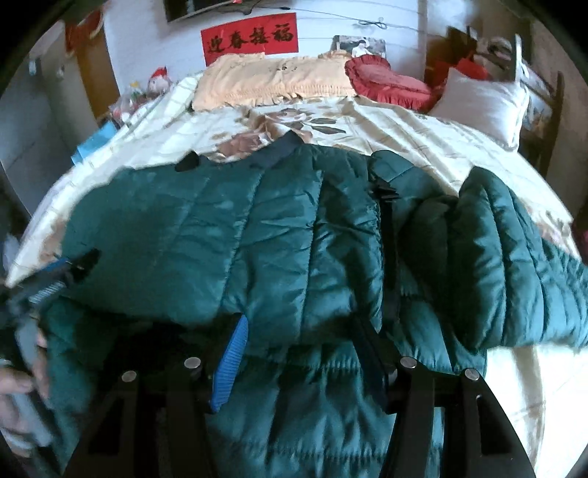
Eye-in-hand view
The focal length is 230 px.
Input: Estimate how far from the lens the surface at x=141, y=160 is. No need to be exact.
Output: Roughly 0.38 m.
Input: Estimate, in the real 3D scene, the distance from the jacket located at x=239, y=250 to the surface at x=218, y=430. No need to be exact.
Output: Roughly 0.11 m.
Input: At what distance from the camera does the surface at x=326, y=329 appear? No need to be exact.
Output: Roughly 0.12 m.
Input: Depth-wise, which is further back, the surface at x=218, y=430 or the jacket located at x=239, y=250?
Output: The jacket located at x=239, y=250.
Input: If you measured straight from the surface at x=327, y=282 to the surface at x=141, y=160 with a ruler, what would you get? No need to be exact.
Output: Roughly 0.50 m.
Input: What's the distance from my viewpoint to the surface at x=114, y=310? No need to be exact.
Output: Roughly 0.12 m.
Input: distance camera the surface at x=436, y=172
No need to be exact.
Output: Roughly 0.23 m.
